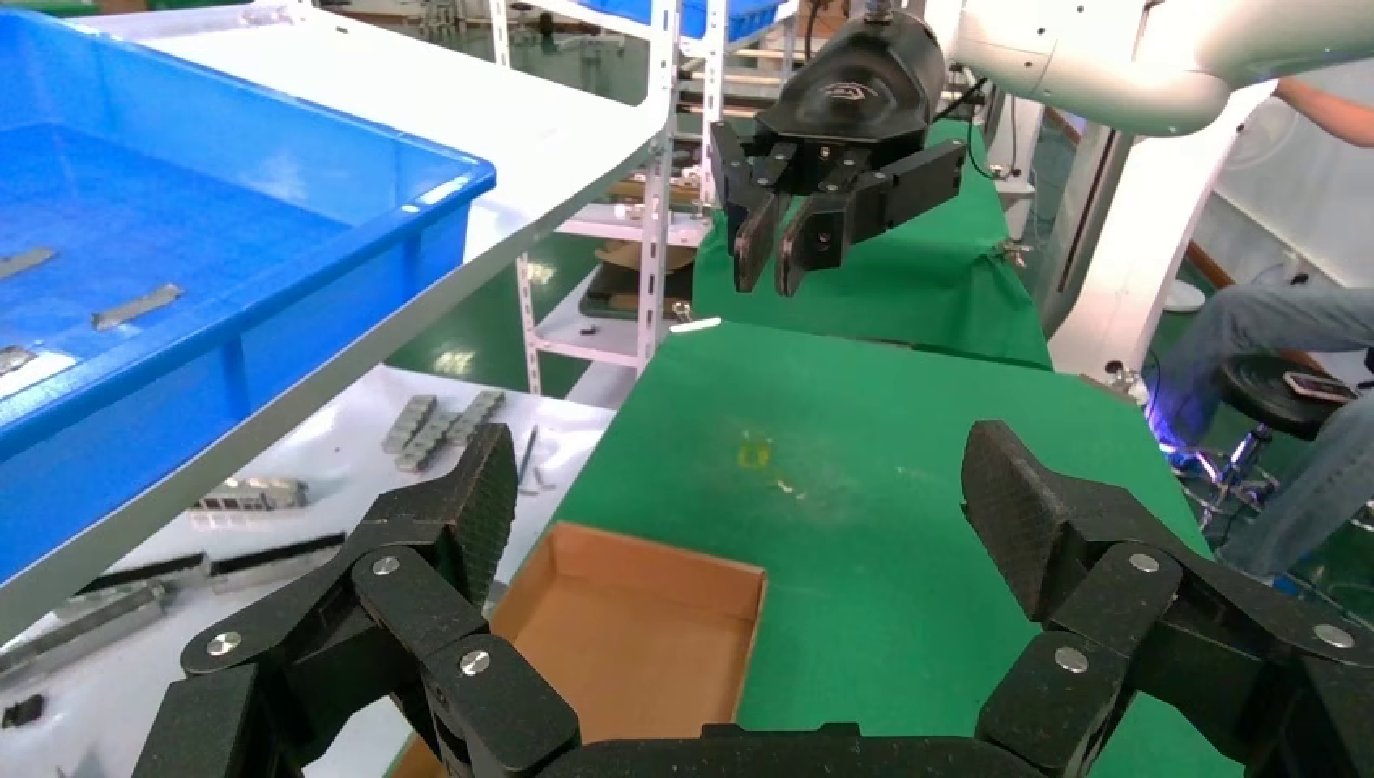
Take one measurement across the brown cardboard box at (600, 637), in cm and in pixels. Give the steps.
Real size ≈ 19.0 cm
Endpoints: (496, 612), (744, 672)
Size in pixels = sqrt((744 - 496)^2 + (672 - 612)^2) = 255 px
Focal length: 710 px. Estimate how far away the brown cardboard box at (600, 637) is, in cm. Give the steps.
Distance from the camera = focal length * real size / size in pixels = 710 * 19.0 / 255 = 52.9 cm
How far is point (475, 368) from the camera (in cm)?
218.3
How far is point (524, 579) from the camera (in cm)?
54.7
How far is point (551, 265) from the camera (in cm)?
276.0
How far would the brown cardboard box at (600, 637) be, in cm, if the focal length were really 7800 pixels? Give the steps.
Distance from the camera = focal length * real size / size in pixels = 7800 * 19.0 / 255 = 581.2 cm
